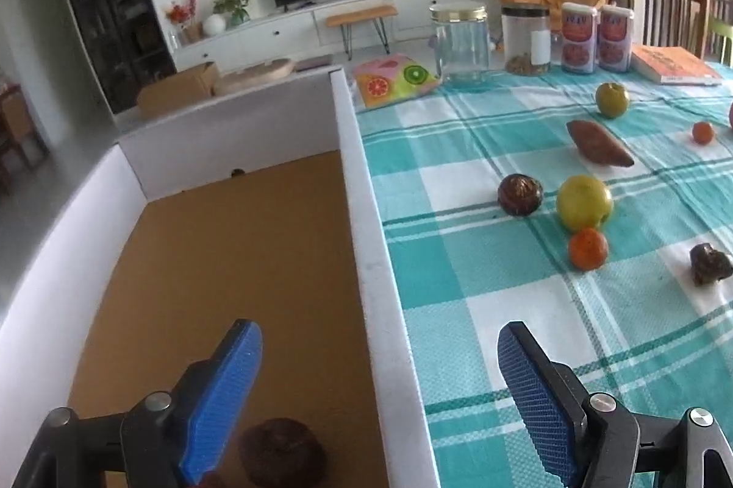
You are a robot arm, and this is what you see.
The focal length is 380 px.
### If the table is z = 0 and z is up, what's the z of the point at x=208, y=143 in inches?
2.0 inches

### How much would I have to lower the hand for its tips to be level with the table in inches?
4.1 inches

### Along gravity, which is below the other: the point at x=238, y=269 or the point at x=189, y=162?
The point at x=238, y=269

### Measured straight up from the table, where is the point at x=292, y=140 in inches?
1.2 inches

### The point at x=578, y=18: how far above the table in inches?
4.1 inches

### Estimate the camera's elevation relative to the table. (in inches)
8.5 inches

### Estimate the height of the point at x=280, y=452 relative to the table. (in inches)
1.3 inches

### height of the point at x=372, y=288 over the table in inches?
3.8 inches

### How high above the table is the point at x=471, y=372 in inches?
0.0 inches

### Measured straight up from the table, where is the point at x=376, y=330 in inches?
3.8 inches

